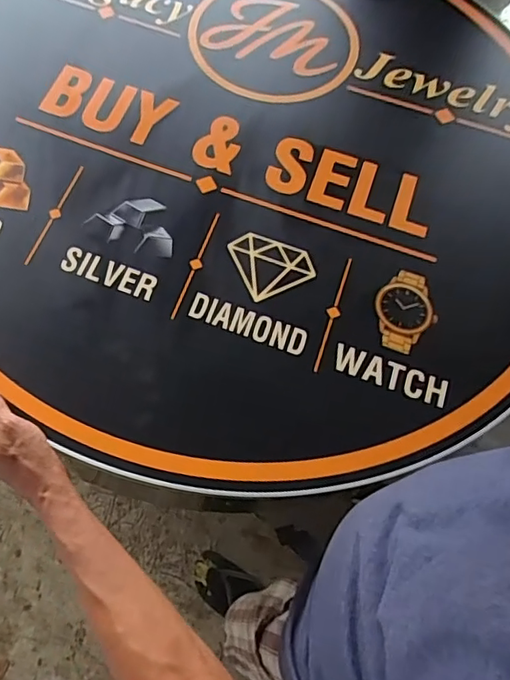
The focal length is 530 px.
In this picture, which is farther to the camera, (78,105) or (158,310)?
(78,105)

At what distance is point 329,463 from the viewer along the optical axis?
0.54m

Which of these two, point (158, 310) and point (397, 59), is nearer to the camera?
point (158, 310)

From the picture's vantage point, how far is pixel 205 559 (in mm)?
1297

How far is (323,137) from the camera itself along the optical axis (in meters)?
0.73

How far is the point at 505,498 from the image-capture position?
373mm

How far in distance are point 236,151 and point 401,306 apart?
0.917ft

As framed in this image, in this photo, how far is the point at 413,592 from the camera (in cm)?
33.2

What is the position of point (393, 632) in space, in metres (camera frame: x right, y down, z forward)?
(0.076, 0.169, 0.314)

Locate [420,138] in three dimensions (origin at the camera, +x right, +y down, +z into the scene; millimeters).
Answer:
(207, -264, 764)

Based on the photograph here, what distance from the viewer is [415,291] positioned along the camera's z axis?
2.109 feet

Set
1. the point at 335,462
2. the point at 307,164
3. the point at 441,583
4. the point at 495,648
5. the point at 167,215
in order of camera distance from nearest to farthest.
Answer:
the point at 495,648 < the point at 441,583 < the point at 335,462 < the point at 167,215 < the point at 307,164

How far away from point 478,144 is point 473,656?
2.275ft

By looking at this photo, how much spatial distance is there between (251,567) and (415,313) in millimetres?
919

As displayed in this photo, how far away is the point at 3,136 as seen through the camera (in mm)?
635

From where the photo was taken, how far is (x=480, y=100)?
30.84 inches

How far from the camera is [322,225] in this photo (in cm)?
66.3

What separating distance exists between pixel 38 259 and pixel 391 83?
545mm

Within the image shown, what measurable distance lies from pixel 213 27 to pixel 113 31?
14.3 cm

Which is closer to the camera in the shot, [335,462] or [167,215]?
[335,462]

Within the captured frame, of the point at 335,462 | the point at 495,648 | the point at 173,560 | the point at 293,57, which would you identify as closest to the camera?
the point at 495,648

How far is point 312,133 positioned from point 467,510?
0.52m

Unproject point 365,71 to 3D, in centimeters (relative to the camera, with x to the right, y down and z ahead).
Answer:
(14.0, -36.6, 78.3)
